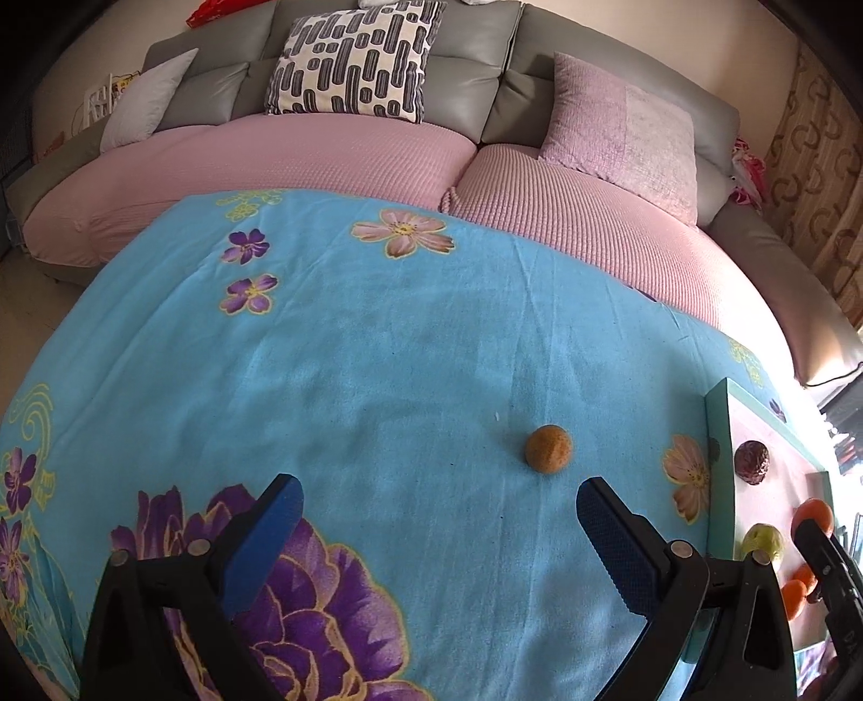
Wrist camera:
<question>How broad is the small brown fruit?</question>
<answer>3 centimetres.</answer>
